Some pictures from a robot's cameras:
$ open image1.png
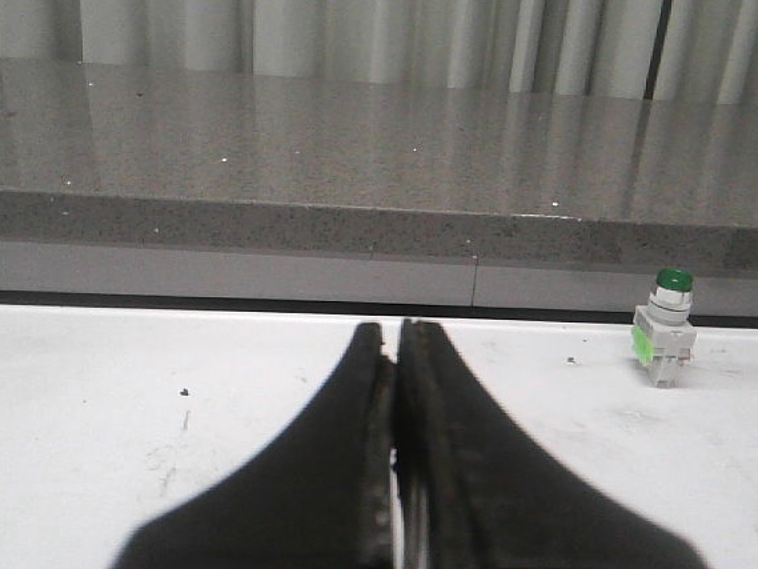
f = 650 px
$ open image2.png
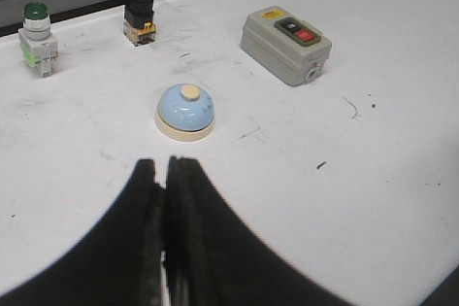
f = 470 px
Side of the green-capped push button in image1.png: right.
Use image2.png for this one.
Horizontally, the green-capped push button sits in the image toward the left.
